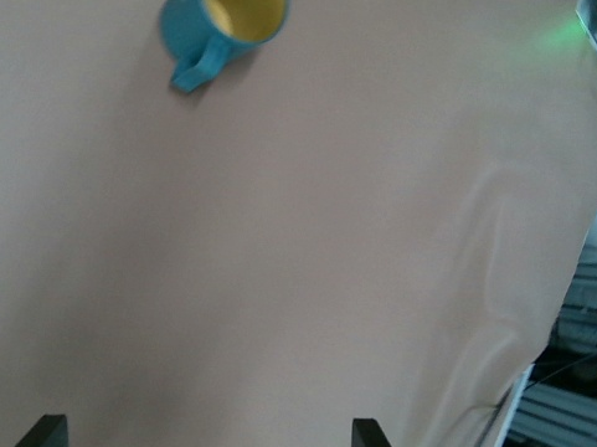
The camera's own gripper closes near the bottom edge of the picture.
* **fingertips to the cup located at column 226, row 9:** 386 mm
